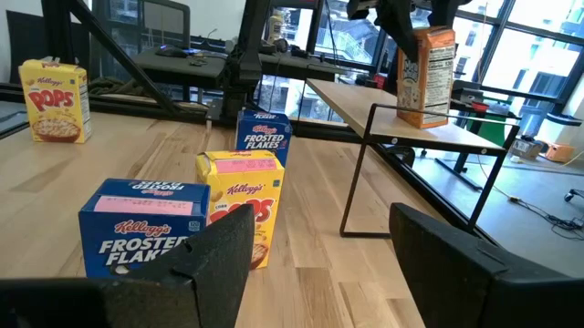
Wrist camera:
1. Robot self-check: advance 58 cm in gripper direction; still short of the orange box at x=424, y=76? Write 1 for yes and 0 for no.
0
2. Give the sideways, vertical and forward/back distances from the fingertips to the blue cereal box at x=140, y=215.
The blue cereal box at x=140, y=215 is 10.6 cm to the left, 3.6 cm down and 6.0 cm forward.
3. Left or right of the gripper: the orange box at x=424, y=76?
Right for the orange box at x=424, y=76.
4. What is the vertical displacement of the orange box at x=424, y=76 from the gripper axis in the gripper's own frame?
2.8 cm up in the wrist view.
